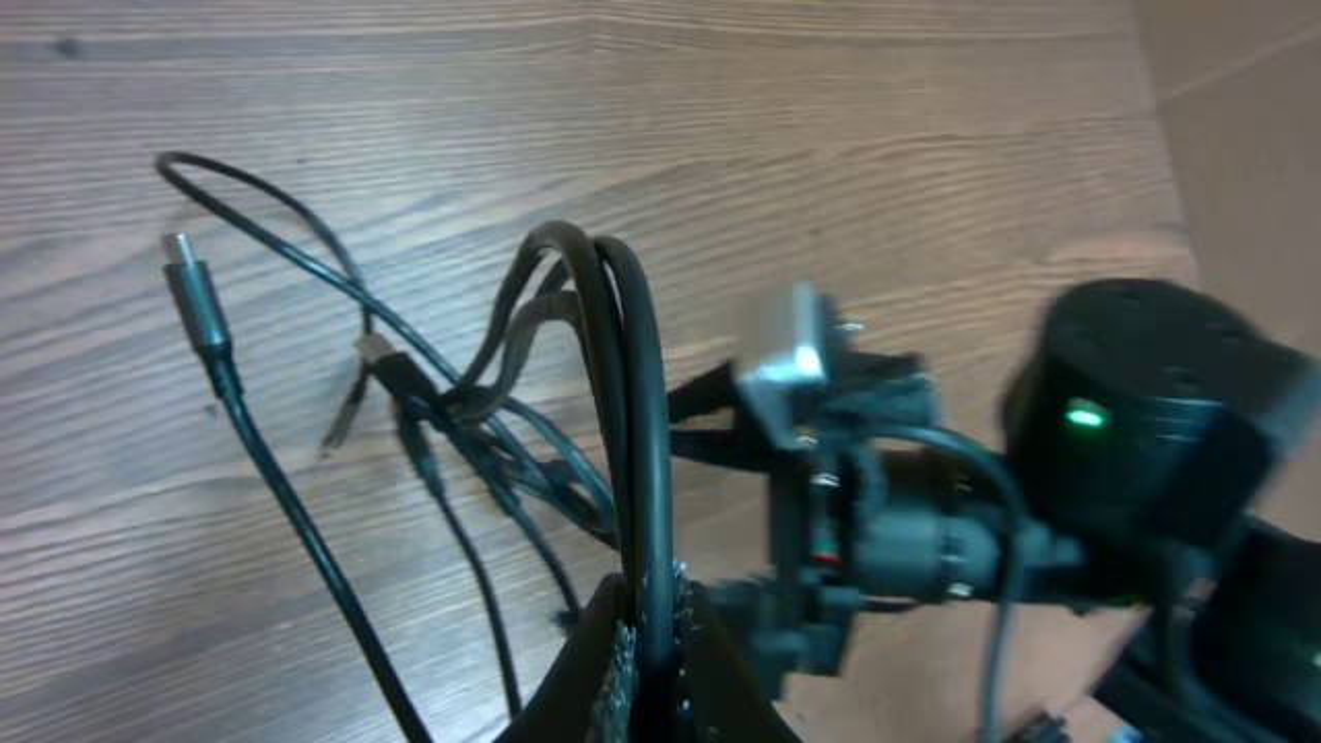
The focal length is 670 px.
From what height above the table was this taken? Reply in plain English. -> The camera is at 15.2 in.
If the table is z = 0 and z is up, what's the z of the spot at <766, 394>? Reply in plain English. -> It's 8.7 in up.
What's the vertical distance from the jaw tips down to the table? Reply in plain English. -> I'd estimate 11.7 in.
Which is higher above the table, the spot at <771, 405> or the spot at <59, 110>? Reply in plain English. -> The spot at <771, 405> is higher.
